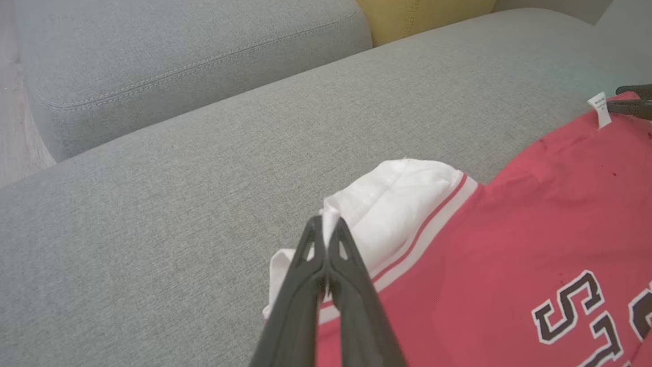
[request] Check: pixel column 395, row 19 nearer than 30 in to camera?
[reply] yes
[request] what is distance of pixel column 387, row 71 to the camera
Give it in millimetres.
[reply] roughly 329 mm
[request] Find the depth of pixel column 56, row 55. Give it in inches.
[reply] roughly 14.4 in
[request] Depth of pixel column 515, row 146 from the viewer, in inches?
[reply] roughly 10.0 in
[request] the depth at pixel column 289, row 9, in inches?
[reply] roughly 18.2 in
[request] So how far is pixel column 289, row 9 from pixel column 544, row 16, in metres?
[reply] roughly 0.446 m
